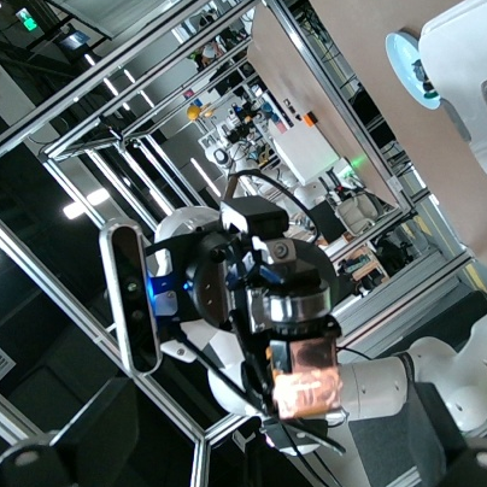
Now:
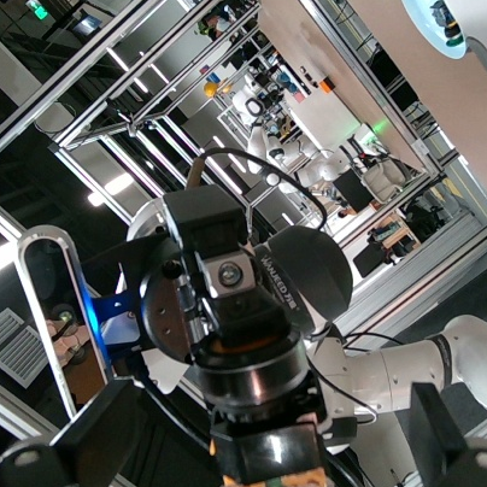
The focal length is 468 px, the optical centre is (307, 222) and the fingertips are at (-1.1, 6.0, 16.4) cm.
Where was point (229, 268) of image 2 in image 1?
[280, 246]
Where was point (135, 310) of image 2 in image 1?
[177, 289]
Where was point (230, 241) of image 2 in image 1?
[278, 231]
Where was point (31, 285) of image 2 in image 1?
[113, 261]
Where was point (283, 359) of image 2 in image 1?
[316, 297]
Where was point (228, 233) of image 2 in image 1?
[277, 225]
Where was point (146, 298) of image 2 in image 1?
[196, 276]
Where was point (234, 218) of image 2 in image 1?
[281, 216]
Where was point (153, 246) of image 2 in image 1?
[197, 240]
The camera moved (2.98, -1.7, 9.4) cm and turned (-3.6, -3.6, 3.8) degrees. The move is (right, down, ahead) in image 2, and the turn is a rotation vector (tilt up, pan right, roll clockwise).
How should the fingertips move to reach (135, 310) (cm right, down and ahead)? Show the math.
Match in image 1: (177, 289)
Lens distortion: small
With the camera's turn undone = (177, 289) rotated by (3.6, 3.6, -3.8) degrees = (213, 266)
Parallax in x = 213 − 135 = 78 px
Pixels from centre = 213 − 307 = -94 px
Depth = (focal length × move right − pixels from centre × move ahead) ÷ parallax = (468 × 2.98 − (-94) × 9.4) ÷ 78 = (1394.64 − (-883.6)) ÷ 78 = 2278.24 ÷ 78 = 29.2 cm
Right of the camera = (x − centre x) × depth ÷ focal length = (135 − 307) × 29.2 ÷ 468 = -10.7 cm
Down from the camera = (y − centre y) × depth ÷ focal length = (310 − 222) × 29.2 ÷ 468 = 5.5 cm
Offset = (right, down, depth) − fingertips = (-10.7, 5.5, 29.2) − (-1.1, 6.0, 16.4) = (-9.6, -0.5, 12.8) cm
Between the fingers? no
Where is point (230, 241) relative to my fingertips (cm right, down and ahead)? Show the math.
Match in image 1: (278, 231)
Lens distortion: small
With the camera's turn undone = (278, 231) rotated by (3.6, 3.6, -3.8) degrees = (307, 203)
Parallax in x = 307 − 230 = 77 px
Pixels from centre = 307 − 307 = 0 px
Depth = (focal length × move right − pixels from centre × move ahead) ÷ parallax = (468 × 2.98 − 0 × 9.4) ÷ 77 = (1394.64 − 0) ÷ 77 = 1394.64 ÷ 77 = 18.1 cm
Right of the camera = (x − centre x) × depth ÷ focal length = (230 − 307) × 18.1 ÷ 468 = -3.0 cm
Down from the camera = (y − centre y) × depth ÷ focal length = (241 − 222) × 18.1 ÷ 468 = 0.7 cm
Offset = (right, down, depth) − fingertips = (-3.0, 0.7, 18.1) − (-1.1, 6.0, 16.4) = (-1.9, -5.3, 1.7) cm
Between the fingers? no
